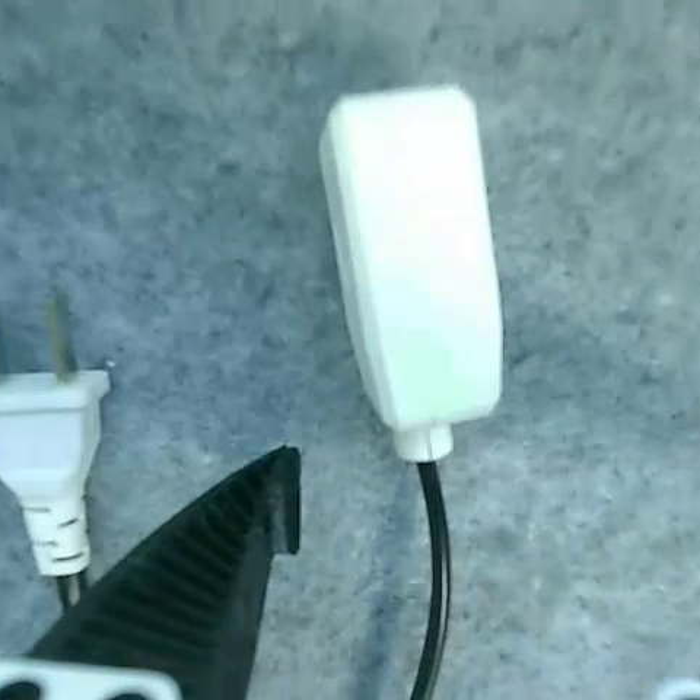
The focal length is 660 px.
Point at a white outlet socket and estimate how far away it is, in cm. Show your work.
Location: (413, 248)
Opposite edges: (371, 399), (501, 383)
Size in the image = √((501 − 371)² + (399 − 383)²) = 131 px
True size ≈ 2.1 cm
Distance = focal length × true size / size in the image = 660 × 2.1 / 131 = 10.6 cm
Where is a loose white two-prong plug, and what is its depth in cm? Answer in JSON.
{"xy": [32, 423], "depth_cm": 12.1}
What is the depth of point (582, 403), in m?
0.129
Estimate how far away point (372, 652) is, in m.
0.137
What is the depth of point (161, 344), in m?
0.130
